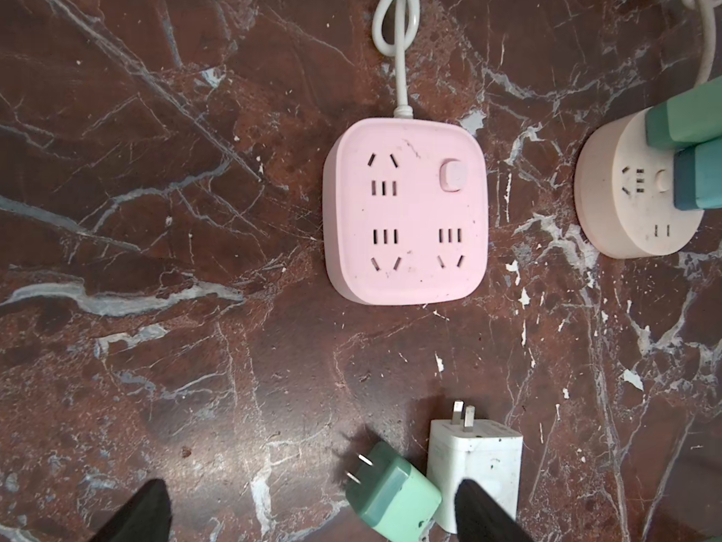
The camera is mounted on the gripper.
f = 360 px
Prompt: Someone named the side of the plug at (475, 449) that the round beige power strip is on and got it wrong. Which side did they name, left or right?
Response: left

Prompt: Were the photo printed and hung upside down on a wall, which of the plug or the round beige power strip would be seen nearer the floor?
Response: the round beige power strip

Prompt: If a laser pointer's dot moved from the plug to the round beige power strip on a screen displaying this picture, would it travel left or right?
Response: right

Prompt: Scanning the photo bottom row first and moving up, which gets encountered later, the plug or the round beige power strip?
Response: the round beige power strip

